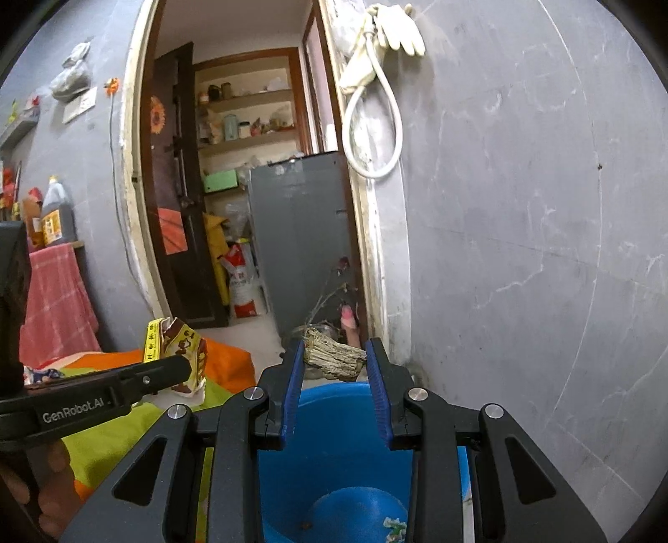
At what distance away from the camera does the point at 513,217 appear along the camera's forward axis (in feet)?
1.222

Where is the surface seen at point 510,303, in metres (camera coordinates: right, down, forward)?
(0.354, 0.049, 0.417)

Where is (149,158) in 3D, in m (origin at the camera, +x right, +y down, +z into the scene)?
(-0.622, -0.410, 0.640)

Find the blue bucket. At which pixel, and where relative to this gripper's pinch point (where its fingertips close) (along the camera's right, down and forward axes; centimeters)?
[334, 472], offset (0.4, 32.2, 24.7)

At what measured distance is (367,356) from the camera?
11.2 centimetres

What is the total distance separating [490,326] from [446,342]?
20.9 cm

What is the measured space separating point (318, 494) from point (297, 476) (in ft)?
0.312

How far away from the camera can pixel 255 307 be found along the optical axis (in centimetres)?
164.5

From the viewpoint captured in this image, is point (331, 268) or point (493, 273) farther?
point (331, 268)

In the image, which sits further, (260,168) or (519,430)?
(260,168)

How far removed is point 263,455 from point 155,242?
73.7 cm

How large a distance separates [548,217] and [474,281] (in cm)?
25.0

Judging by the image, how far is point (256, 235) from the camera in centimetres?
105.6

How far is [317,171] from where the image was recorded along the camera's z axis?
1.053 m

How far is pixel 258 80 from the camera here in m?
1.618

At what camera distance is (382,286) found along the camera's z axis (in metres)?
0.833

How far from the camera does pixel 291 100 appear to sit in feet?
5.669

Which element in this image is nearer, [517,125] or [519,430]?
[519,430]
